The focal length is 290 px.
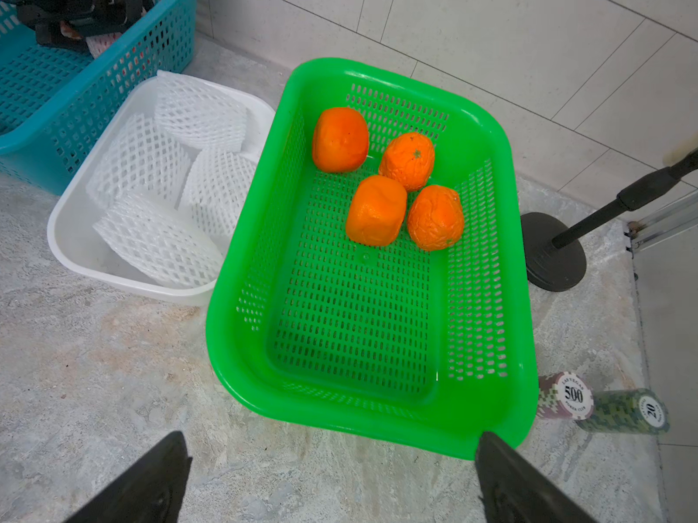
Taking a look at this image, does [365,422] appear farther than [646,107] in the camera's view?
No

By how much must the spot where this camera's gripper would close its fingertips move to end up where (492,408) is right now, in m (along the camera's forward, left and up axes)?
(0.163, -0.128, -0.062)

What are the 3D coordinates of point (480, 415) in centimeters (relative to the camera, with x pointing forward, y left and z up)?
(25.6, -11.2, -12.4)

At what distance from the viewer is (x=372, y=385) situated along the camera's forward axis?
30.9cm

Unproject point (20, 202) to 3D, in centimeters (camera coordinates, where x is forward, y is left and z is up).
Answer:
(29.7, 35.8, 6.1)

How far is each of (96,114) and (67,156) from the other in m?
0.050

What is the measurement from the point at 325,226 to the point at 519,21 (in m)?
0.336

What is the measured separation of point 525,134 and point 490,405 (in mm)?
414

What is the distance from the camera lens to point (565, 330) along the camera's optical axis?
0.406 meters

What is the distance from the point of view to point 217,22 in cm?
48.8

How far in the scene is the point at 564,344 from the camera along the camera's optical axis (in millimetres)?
397

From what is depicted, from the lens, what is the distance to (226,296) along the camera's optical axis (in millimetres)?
217

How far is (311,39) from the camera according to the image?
47.3 centimetres

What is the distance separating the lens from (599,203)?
21.49 inches

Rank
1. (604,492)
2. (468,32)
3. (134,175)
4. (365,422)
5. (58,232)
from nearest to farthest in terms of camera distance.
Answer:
1. (365,422)
2. (58,232)
3. (134,175)
4. (604,492)
5. (468,32)

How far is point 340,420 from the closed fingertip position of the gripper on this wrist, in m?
0.119

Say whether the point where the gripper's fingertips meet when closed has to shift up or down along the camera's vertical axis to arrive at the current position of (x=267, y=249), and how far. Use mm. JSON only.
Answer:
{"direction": "up", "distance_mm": 66}

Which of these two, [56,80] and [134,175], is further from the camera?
[56,80]

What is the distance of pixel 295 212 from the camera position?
0.368m

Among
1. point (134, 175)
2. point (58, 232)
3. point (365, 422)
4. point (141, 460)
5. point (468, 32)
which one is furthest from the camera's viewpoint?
point (468, 32)

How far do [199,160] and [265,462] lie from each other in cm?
31.2

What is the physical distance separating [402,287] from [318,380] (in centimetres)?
14.6

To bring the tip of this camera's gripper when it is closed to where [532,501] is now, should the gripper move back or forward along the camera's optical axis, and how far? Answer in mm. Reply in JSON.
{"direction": "back", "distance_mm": 24}

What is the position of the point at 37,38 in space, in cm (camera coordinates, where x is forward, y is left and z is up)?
(32.0, 35.3, 23.7)

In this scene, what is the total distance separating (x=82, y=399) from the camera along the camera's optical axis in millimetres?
241

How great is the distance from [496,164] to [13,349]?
1.718ft

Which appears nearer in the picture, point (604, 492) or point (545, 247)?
point (604, 492)
